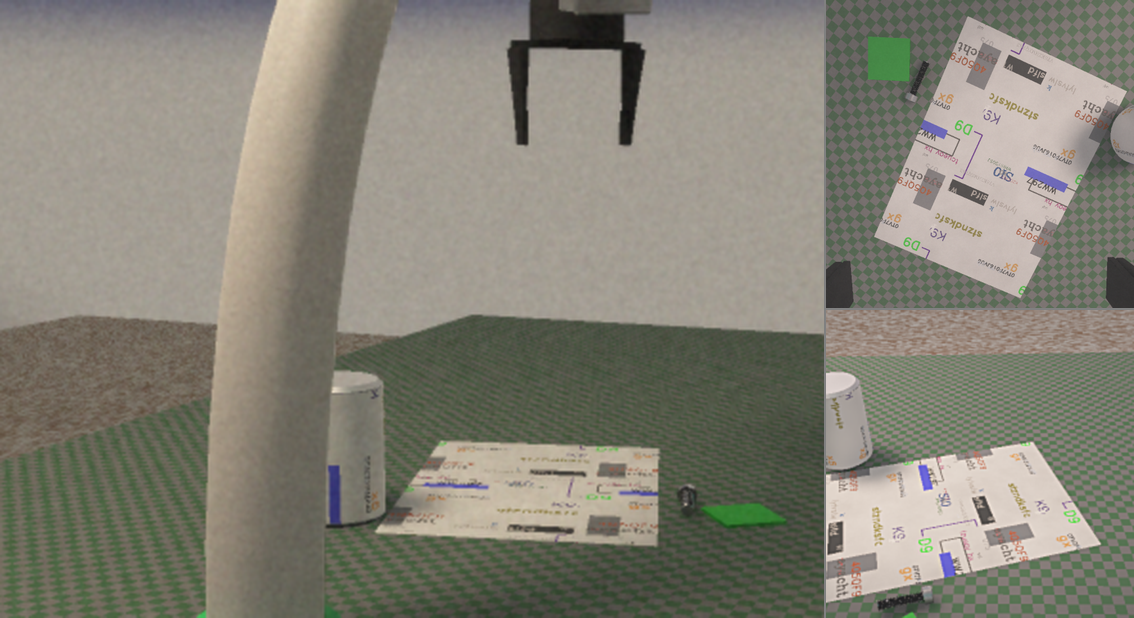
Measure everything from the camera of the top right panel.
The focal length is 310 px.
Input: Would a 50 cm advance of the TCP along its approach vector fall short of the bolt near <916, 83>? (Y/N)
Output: N.
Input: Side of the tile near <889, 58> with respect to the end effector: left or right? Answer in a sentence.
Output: With respect to the fingers, the tile near <889, 58> is located on the left.
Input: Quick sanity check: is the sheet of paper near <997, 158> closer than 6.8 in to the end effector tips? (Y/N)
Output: N.
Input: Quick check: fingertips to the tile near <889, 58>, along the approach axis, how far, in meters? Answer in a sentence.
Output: The forward offset of the tile near <889, 58> from the gripper's fingertips along the approach axis is 0.283 m.
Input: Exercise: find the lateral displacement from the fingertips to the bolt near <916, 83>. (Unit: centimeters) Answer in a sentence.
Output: The sideways correction needed to align the end effector with the bolt near <916, 83> is 6.9 cm left.
